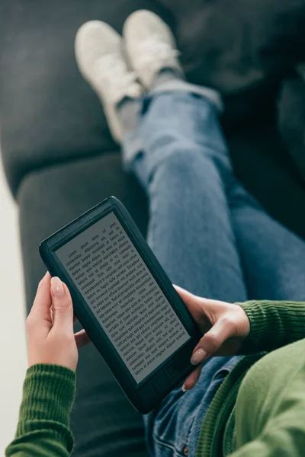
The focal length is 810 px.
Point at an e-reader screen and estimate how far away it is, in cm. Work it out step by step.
Position in the image: (123, 295)
Edge pixels: (85, 230), (161, 362)
Span in pixels = √((161 - 85)² + (362 - 230)²) = 152 px
Actual span ≈ 15.9 cm
Depth = focal length × actual span / span in pixels = 810 × 15.9 / 152 = 84.7 cm
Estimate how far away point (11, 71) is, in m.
1.410
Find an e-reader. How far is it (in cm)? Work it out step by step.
Position in the image: (123, 302)
Edge pixels: (81, 216), (169, 390)
Span in pixels = √((169 - 81)² + (390 - 216)²) = 195 px
Actual span ≈ 20.3 cm
Depth = focal length × actual span / span in pixels = 810 × 20.3 / 195 = 84.3 cm
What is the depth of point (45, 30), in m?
1.450
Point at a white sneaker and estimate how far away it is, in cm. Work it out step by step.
Position in the image: (105, 69)
Edge pixels: (90, 22), (120, 141)
Span in pixels = √((120 - 90)² + (141 - 22)²) = 123 px
Actual span ≈ 20.6 cm
Depth = focal length × actual span / span in pixels = 810 × 20.6 / 123 = 135.7 cm
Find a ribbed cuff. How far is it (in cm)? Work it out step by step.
Position in the image: (47, 401)
Edge pixels: (44, 427), (52, 365)
Span in pixels = √((52 - 44)² + (427 - 365)²) = 63 px
Actual span ≈ 5.8 cm
Depth = focal length × actual span / span in pixels = 810 × 5.8 / 63 = 74.6 cm
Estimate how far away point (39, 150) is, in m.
1.294
